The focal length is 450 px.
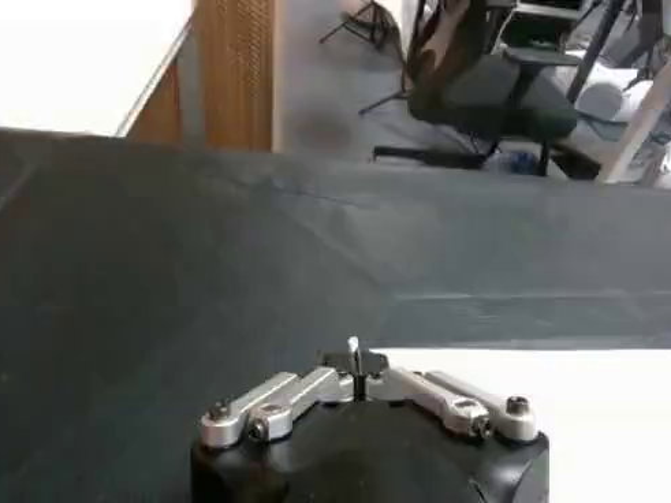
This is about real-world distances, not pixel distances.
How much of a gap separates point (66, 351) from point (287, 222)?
15.0 cm

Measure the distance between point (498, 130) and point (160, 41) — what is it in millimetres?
1178

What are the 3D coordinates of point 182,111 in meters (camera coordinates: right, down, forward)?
(-0.325, -0.298, 0.954)

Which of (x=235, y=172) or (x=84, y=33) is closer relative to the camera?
(x=235, y=172)

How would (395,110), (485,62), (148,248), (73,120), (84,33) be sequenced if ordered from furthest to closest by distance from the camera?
1. (395,110)
2. (485,62)
3. (84,33)
4. (73,120)
5. (148,248)

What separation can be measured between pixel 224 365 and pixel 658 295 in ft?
0.923

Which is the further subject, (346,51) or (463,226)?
(346,51)

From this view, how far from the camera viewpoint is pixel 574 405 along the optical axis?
0.232 m

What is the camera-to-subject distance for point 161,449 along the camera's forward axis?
0.632 feet

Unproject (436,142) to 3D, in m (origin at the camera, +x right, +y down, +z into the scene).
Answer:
(0.520, -0.559, 2.320)

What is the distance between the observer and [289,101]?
98.25 inches

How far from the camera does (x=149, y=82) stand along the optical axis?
50.5cm

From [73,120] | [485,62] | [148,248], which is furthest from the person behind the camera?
[485,62]

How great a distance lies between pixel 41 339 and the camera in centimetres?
22.2

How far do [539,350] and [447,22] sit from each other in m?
1.441

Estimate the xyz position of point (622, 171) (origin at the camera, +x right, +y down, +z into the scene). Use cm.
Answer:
(111.6, -31.1, 174.6)

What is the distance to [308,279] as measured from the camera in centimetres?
27.4

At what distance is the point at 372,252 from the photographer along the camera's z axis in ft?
0.976

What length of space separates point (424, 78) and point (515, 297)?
136.2 cm

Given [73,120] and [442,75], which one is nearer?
[73,120]

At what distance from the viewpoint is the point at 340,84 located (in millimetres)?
2739

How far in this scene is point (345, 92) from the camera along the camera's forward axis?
2.663m

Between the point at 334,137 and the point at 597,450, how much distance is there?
2.160 m
